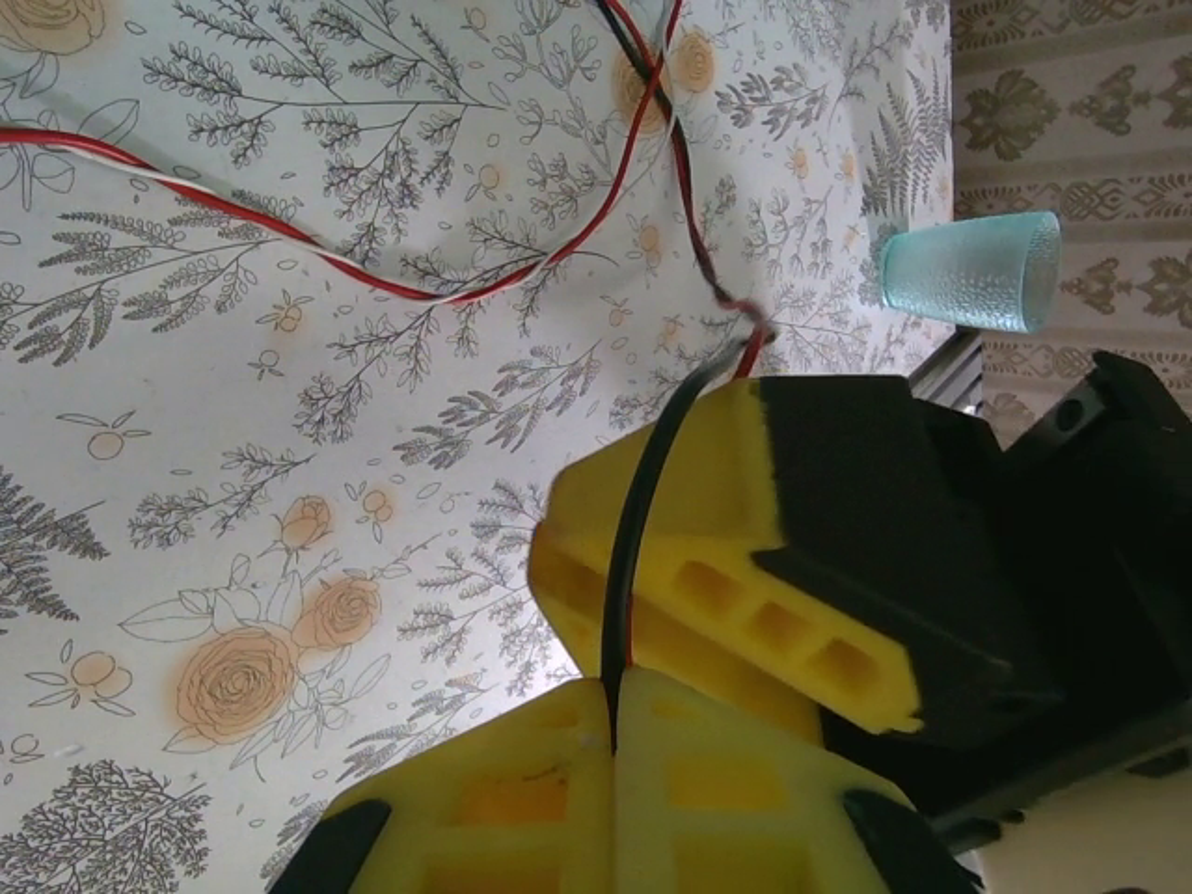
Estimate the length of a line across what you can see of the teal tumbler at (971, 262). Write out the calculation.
True size: about 6.9 cm
Edges: (971, 220), (971, 326)
Apparent size = 326 - 220 = 106 px
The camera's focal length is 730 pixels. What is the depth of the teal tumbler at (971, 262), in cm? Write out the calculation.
Distance = focal length * true size / apparent size = 730 * 6.9 / 106 = 47.5 cm
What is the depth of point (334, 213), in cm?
23.9
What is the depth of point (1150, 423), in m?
0.12
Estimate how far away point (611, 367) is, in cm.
34.3
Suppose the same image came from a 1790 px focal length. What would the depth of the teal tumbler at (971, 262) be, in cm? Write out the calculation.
Distance = focal length * true size / apparent size = 1790 * 6.9 / 106 = 116.5 cm
